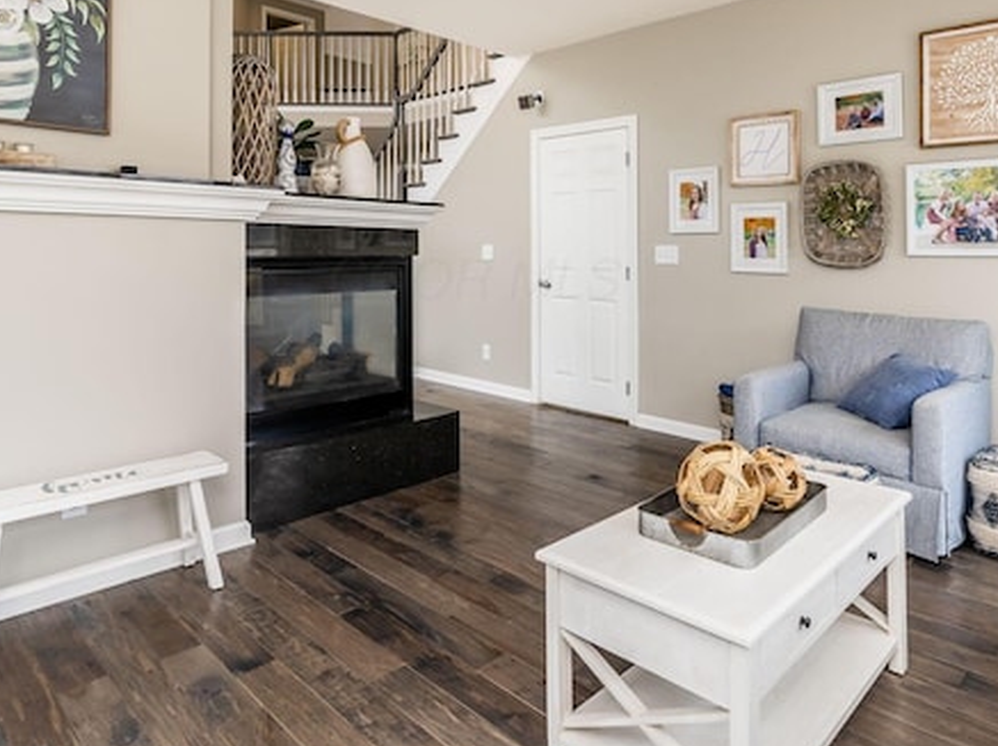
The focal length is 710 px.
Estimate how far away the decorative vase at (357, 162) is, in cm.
340.8
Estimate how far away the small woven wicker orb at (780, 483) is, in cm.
167.0
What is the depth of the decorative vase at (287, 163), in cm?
308.8
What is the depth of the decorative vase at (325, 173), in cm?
335.0
